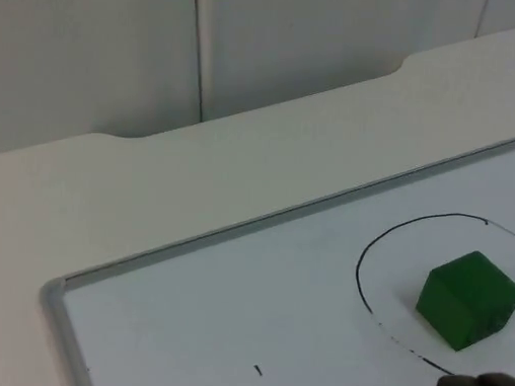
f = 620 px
The green cube @ column 468, row 300 measures 6.8 cm across.
